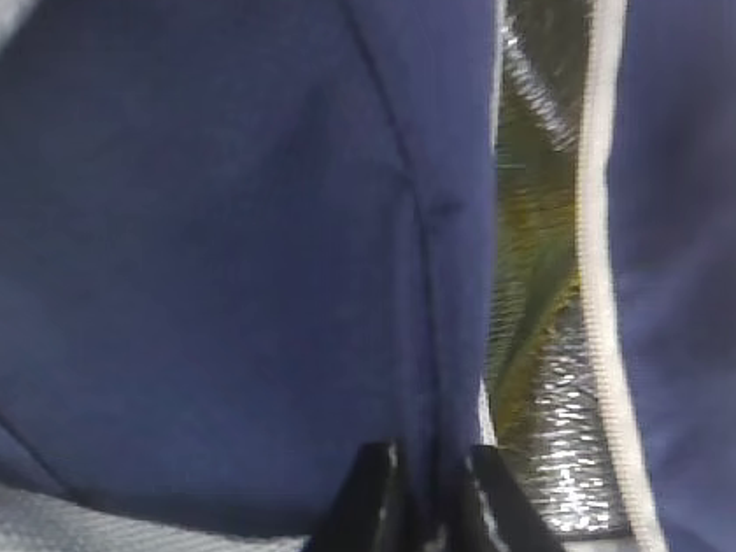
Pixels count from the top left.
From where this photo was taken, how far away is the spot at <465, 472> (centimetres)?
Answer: 10.5 cm
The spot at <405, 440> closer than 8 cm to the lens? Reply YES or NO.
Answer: NO
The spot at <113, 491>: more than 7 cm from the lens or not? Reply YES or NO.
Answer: YES
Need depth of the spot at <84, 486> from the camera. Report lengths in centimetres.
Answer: 13.8 cm
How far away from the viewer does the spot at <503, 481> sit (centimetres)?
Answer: 10.3 cm
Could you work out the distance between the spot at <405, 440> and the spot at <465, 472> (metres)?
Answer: 0.014 m
